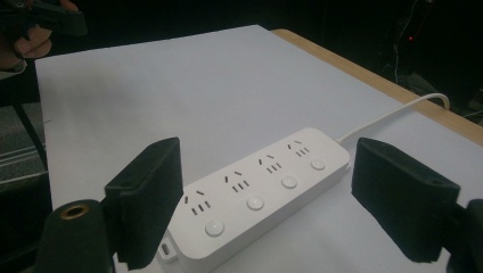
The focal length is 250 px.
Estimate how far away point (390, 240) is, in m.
0.236
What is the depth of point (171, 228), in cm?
19.7
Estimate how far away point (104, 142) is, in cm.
30.5
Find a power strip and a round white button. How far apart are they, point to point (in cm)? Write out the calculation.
Power strip: pixel (238, 201), depth ≈ 22.0 cm
Round white button: pixel (288, 181), depth ≈ 24.0 cm
Gap across the image ≈ 5.0 cm
Depth gap = 24.0 - 22.0 = 2.0 cm
Distance = √(gap across the image² + depth gap²) = √(5.0² + 2.0²) = 5.4 cm
